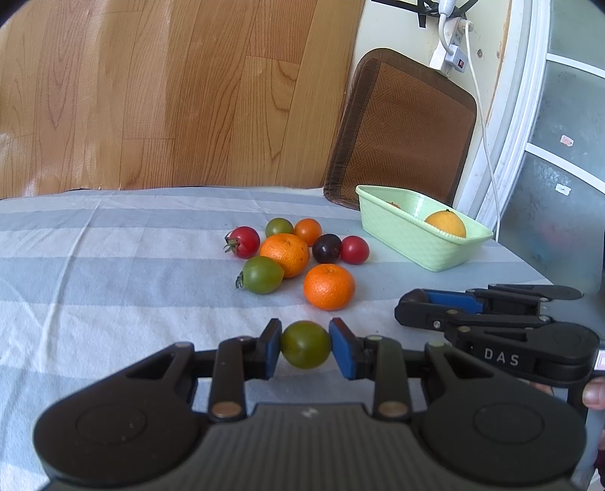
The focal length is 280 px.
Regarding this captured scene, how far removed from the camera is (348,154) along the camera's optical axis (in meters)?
0.490

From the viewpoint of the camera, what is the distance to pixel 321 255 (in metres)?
0.265

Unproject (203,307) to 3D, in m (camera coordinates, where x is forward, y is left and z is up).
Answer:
(0.185, 0.074, -0.033)

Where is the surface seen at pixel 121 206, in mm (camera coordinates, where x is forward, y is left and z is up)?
(297, 240, 68)

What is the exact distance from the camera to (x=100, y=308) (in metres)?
0.152

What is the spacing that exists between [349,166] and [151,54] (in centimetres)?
40.3

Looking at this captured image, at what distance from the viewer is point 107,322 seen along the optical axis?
146 mm

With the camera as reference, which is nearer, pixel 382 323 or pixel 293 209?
pixel 382 323

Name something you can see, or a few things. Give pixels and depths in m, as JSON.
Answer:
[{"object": "green tomato", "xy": [305, 344], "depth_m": 0.137}]

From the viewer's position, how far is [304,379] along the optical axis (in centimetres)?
15.4

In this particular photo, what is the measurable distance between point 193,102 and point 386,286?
1.227 ft

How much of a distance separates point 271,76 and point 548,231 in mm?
678

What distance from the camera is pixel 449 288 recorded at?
0.288m

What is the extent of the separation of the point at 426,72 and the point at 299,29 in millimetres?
260

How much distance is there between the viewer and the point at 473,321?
14.5 centimetres

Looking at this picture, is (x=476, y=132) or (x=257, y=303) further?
(x=476, y=132)

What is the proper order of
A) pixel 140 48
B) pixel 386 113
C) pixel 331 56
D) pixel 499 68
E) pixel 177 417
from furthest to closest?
pixel 499 68 > pixel 386 113 > pixel 331 56 > pixel 140 48 > pixel 177 417

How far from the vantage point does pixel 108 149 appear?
1.078 ft
